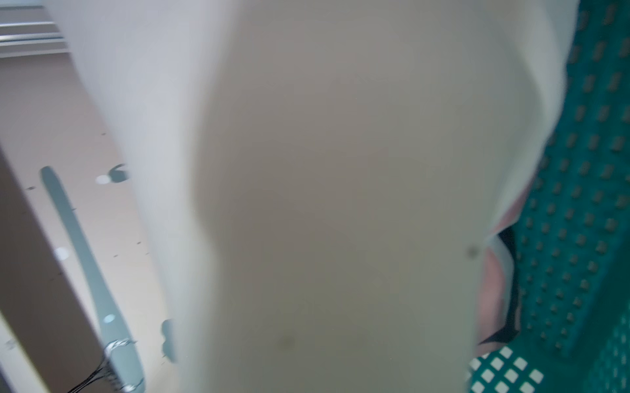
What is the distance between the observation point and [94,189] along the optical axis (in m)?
0.218

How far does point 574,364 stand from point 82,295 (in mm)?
432

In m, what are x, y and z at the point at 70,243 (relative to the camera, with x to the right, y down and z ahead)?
(-0.236, 0.044, 0.213)

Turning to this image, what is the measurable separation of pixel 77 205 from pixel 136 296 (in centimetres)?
10.4

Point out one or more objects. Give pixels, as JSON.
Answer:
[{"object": "pink shorts", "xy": [493, 289]}]

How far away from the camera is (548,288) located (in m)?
0.168

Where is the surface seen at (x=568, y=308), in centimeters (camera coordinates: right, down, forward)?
(18.5, 7.8, 16.0)

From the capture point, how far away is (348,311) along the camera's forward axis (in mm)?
125

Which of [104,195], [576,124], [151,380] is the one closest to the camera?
[576,124]

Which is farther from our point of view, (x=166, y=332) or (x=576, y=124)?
(x=166, y=332)

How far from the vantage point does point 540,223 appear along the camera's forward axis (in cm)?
16.2

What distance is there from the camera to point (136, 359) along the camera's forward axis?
0.805 ft

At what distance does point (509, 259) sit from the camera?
177 millimetres

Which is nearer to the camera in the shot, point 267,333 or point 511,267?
point 267,333

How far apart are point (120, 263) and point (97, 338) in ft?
0.240

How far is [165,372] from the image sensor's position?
0.859ft

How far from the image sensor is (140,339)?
24.5cm

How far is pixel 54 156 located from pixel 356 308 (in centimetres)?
28.8
